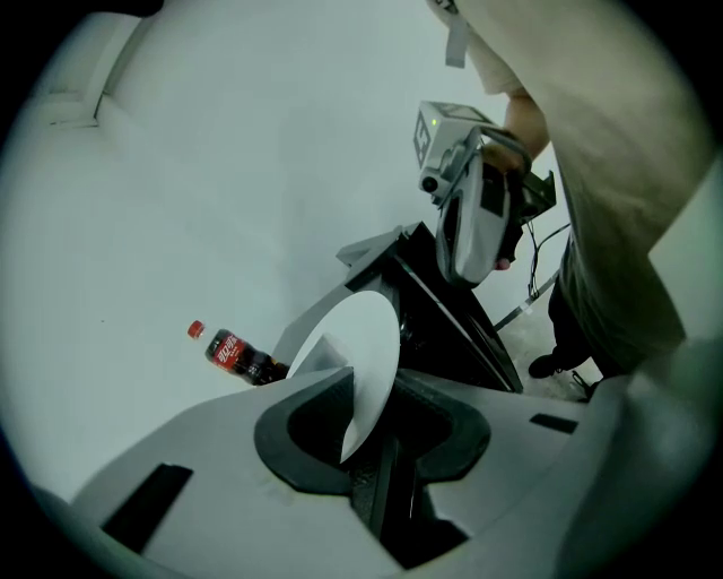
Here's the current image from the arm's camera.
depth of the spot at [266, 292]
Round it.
0.62 m
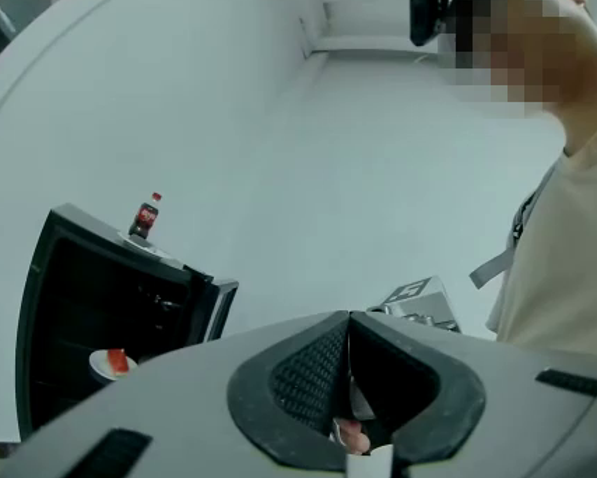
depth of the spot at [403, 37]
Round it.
0.99 m
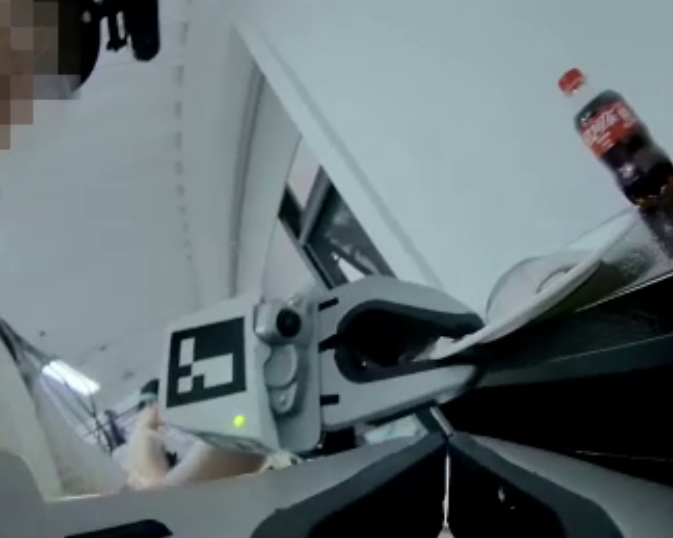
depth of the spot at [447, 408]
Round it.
0.30 m
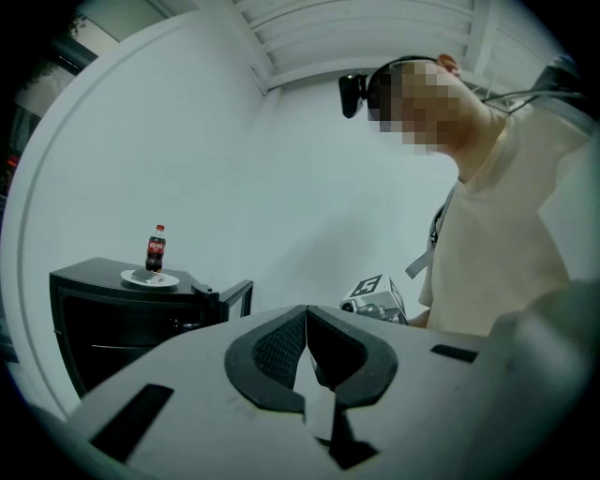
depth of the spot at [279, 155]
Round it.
0.81 m
